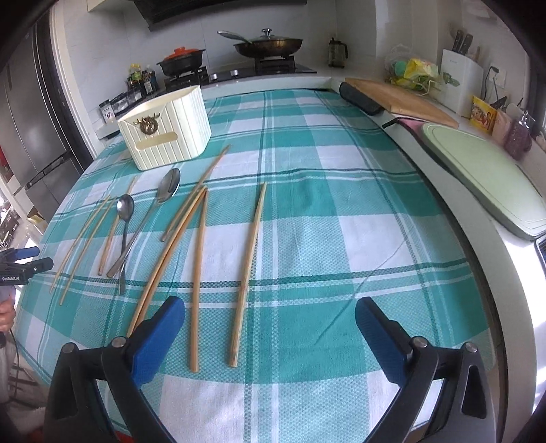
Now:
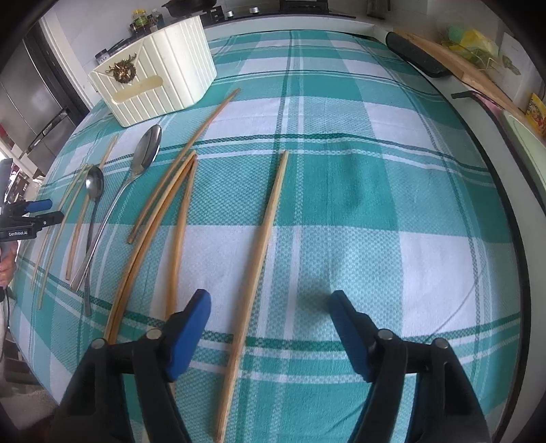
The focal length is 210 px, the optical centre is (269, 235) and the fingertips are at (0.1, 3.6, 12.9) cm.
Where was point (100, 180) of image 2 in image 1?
[129, 205]
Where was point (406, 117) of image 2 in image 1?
[346, 151]
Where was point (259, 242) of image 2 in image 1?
[252, 230]
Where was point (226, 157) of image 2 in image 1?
[227, 188]
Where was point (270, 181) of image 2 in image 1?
[256, 199]
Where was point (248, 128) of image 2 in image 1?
[239, 171]
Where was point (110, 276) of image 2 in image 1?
[146, 264]
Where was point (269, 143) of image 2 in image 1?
[254, 179]
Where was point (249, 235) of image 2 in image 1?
[246, 227]
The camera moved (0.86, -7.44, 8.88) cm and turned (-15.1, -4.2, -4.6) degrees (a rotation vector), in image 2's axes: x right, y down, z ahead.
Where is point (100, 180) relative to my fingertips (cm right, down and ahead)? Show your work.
Match in image 1: (129, 205)
Lens distortion: too large to triangulate
Depth by eye: about 18.6 cm
Right of the camera: about -20.4 cm
Down from the camera: about -6.7 cm
From the fingertips = (right, down, depth) - fingertips = (-20.4, -6.7, 18.6) - (0.1, 3.6, 12.9) = (-20.5, -10.3, 5.7) cm
Would the fingertips close on that exact spot? no
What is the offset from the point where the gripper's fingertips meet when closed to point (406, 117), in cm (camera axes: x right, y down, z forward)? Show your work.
Match in image 1: (346, 151)
Lens distortion: too large to triangulate
Depth by eye: about 18.3 cm
Right of the camera: about 16.5 cm
Down from the camera: about -14.2 cm
From the fingertips = (right, down, depth) - fingertips = (16.5, -14.2, 18.3) - (0.1, 3.6, 12.9) = (16.4, -17.8, 5.4) cm
Would the fingertips close on that exact spot? no
